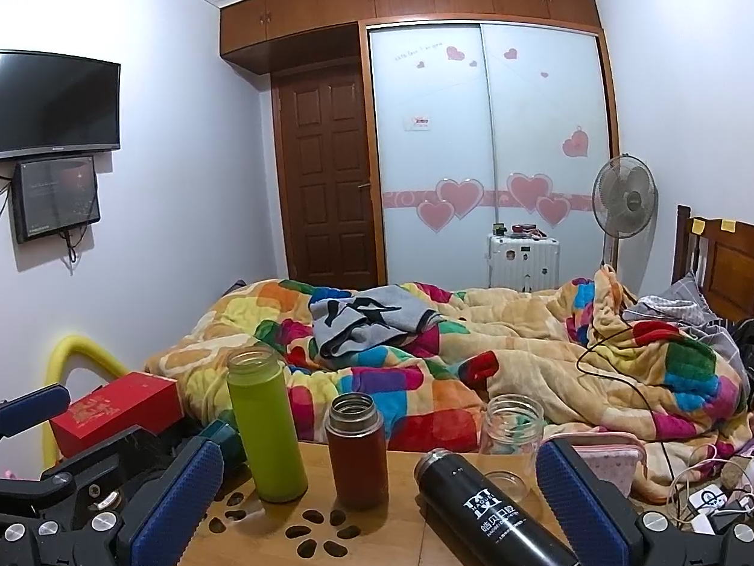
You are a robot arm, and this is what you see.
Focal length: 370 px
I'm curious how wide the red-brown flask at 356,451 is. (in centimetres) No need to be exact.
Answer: ~6 centimetres.
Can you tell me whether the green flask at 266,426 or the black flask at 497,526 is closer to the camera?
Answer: The black flask.
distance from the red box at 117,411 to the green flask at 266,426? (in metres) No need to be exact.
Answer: ~0.44 metres.
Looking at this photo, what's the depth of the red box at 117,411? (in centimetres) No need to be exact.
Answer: ~58 centimetres.
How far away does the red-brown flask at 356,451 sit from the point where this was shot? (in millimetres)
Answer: ~357 millimetres.
